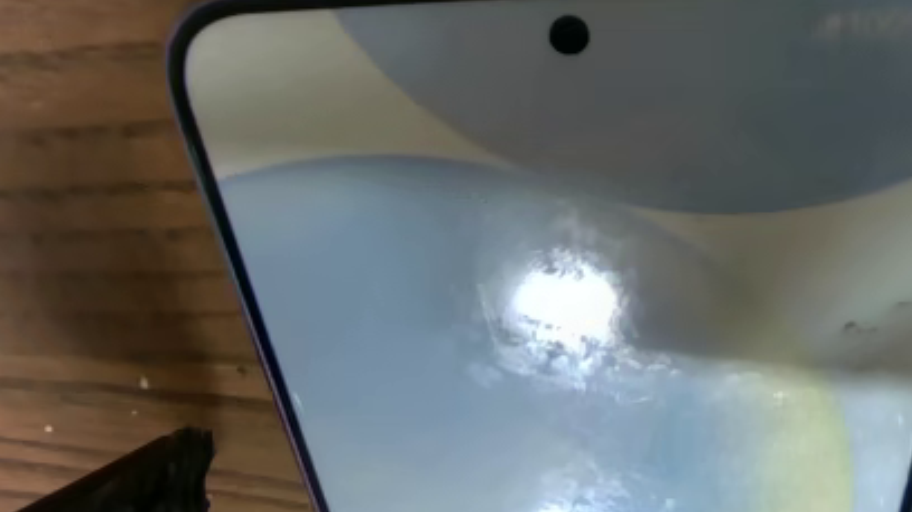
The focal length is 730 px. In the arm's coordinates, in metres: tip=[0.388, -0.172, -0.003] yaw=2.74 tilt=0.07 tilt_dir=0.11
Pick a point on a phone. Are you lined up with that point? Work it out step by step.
Phone: at (600, 188)
Going straight down, the gripper lands at: (553, 480)
Gap right in the picture ≈ 0.004 m
Gap up in the picture ≈ 0.043 m
Picture right, in the arm's axes = (cos(yaw), sin(yaw)) = (cos(2.74), sin(2.74)) = (-0.920, 0.391)
Picture up, in the arm's axes = (-sin(yaw), cos(yaw)) = (-0.391, -0.920)
Move = gap right × picture right + gap up × picture up = 0.004 × (-0.920, 0.391) + 0.043 × (-0.391, -0.920) = (-0.020, -0.038) m
Goal = tip + move = (0.388, -0.172) + (-0.020, -0.038) = (0.368, -0.210) m
Distance to move = √((-0.020)² + (-0.038)²) = 0.043 m
Lined up (within 0.02 m)? 0.043 ≥ 0.02, so no
